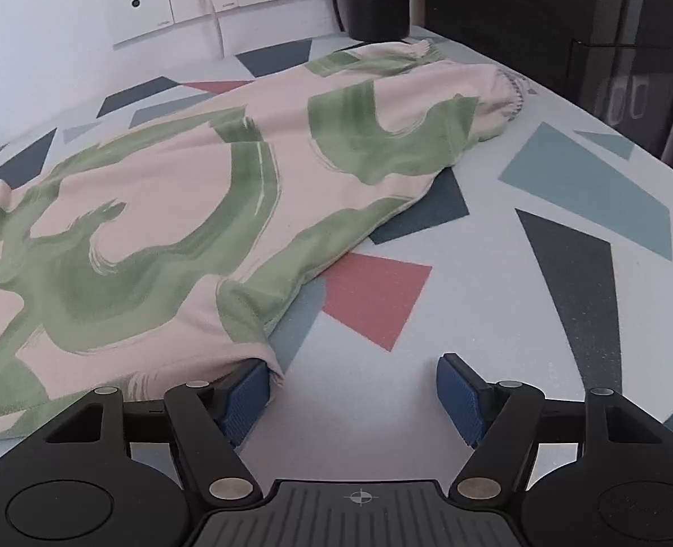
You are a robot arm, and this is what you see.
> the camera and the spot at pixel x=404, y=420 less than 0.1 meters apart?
no
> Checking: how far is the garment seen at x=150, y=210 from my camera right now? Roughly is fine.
about 0.26 meters
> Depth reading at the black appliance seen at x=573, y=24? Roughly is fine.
about 0.32 meters
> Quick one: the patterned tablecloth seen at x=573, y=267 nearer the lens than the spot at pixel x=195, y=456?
no
